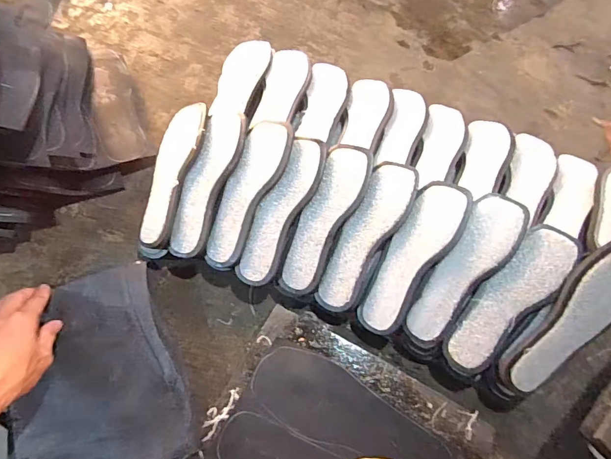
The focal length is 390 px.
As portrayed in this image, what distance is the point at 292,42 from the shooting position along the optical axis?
83.1 centimetres

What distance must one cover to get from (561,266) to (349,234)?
28.8 centimetres

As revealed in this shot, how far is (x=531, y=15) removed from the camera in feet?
2.937

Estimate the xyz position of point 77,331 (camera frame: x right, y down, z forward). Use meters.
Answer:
(-0.310, 0.137, 0.513)

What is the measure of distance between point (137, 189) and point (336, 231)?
1.165 feet

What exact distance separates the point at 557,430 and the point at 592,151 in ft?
1.722

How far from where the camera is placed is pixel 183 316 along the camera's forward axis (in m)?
0.596

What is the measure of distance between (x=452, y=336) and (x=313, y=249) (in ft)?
0.754

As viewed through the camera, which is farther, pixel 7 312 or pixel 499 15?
pixel 499 15

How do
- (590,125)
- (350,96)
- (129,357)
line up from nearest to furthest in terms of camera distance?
(129,357)
(350,96)
(590,125)

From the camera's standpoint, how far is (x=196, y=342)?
58.3 centimetres

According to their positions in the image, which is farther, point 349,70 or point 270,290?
point 349,70

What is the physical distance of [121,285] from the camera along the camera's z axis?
21.34 inches

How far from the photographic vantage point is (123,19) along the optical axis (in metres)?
0.813

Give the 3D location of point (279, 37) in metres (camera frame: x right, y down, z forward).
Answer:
(-0.057, -0.420, 0.836)

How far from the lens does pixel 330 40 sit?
2.734 ft

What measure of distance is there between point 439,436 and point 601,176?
49.5 cm

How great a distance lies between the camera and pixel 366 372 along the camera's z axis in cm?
52.4

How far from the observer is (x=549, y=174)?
623mm

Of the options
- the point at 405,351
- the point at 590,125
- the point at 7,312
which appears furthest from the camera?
the point at 590,125

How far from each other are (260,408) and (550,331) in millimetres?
400

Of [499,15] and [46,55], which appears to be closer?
[46,55]

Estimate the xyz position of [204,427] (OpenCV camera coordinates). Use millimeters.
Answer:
(-131, 254, 494)
